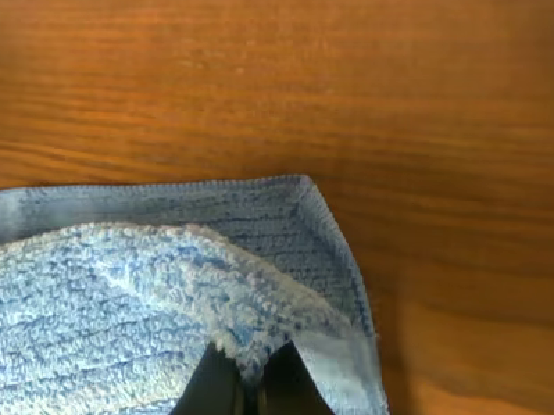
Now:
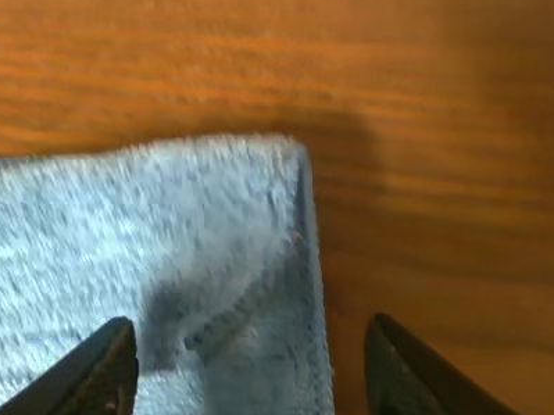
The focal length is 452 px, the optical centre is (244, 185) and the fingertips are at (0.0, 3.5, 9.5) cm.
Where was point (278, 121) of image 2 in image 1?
[338, 157]
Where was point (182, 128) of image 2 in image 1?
[268, 162]
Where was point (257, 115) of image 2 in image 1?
[323, 153]
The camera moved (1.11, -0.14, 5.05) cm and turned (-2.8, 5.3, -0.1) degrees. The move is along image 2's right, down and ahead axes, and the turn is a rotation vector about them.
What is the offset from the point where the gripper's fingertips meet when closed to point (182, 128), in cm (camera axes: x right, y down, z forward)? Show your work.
Same point in image 1: (268, 162)
Lens distortion: small
Without the rotation = (268, 162) rotated by (2.8, -5.3, 0.1) degrees = (226, 140)
Disparity in x = 226 - 182 = 44 px
Pixels from centre = 226 - 244 = -18 px
Depth = (focal length · move right - pixels from centre · move ahead) / disparity = (452 · 1.11 - (-18) · 5.05) / 44 = (501.72 - (-90.9)) / 44 = 592.62 / 44 = 13.5 cm
Right of the camera = (x - centre x) · depth / focal length = (182 - 244) · 13.5 / 452 = -1.9 cm
Down from the camera = (y - centre y) · depth / focal length = (128 - 185) · 13.5 / 452 = -1.7 cm
Offset = (right, down, depth) - fingertips = (-1.9, -1.7, 13.5) - (0.0, 3.5, 9.5) = (-1.9, -5.2, 4.0) cm
Would closing now pinch that exact spot? no
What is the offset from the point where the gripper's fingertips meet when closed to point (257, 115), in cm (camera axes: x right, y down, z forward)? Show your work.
Same point in image 1: (323, 153)
Lens distortion: small
Without the rotation = (323, 153) rotated by (2.8, -5.3, 0.1) degrees = (281, 131)
Disparity in x = 281 - 257 = 24 px
Pixels from centre = 281 - 244 = 37 px
Depth = (focal length · move right - pixels from centre · move ahead) / disparity = (452 · 1.11 - 37 · 5.05) / 24 = (501.72 - 186.85) / 24 = 314.87 / 24 = 13.1 cm
Right of the camera = (x - centre x) · depth / focal length = (257 - 244) · 13.1 / 452 = 0.4 cm
Down from the camera = (y - centre y) · depth / focal length = (115 - 185) · 13.1 / 452 = -2.0 cm
Offset = (right, down, depth) - fingertips = (0.4, -2.0, 13.1) - (0.0, 3.5, 9.5) = (0.4, -5.5, 3.6) cm
Would closing now pinch that exact spot? no
